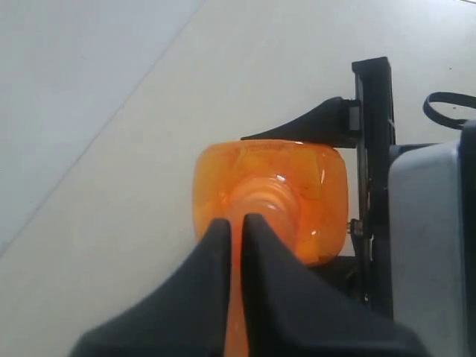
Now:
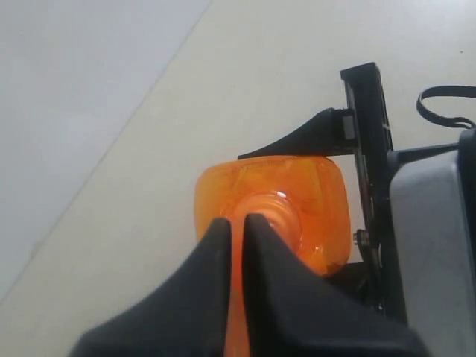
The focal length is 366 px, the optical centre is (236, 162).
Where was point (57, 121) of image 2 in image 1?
[26, 101]
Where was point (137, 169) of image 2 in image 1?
[113, 160]
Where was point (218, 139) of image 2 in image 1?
[202, 132]
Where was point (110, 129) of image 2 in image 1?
[85, 115]
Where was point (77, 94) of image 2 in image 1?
[51, 73]
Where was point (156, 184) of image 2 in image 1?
[133, 176]
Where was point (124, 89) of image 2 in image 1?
[103, 73]
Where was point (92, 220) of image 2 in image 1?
[61, 212]
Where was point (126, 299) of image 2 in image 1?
[94, 299]
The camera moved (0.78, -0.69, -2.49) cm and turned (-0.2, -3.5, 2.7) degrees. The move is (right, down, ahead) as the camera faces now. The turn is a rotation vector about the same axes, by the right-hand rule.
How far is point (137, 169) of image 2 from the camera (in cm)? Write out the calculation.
Same point in image 1: (113, 160)
Lens distortion: small
With the camera's turn undone = (113, 160) rotated by (0.2, 3.5, -2.7) degrees = (137, 164)
Disparity in y = 164 - 169 = -5 px, too small to triangulate
Depth by eye ≈ 47.8 cm
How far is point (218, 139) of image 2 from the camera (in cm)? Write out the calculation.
Same point in image 1: (202, 132)
Lens distortion: small
With the camera's turn undone = (202, 132) rotated by (0.2, 3.5, -2.7) degrees = (223, 132)
Disparity in y = 132 - 139 = -7 px, too small to triangulate
Depth by eye ≈ 47.4 cm
